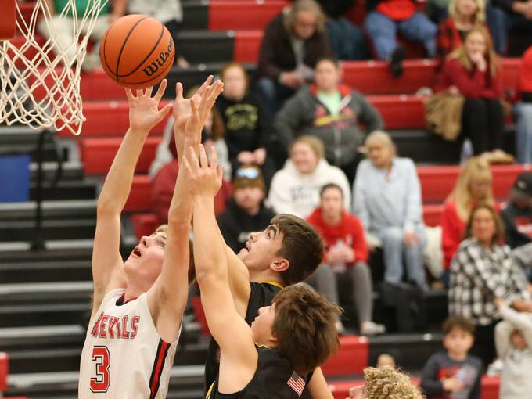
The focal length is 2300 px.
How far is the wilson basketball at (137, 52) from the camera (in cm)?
886.2
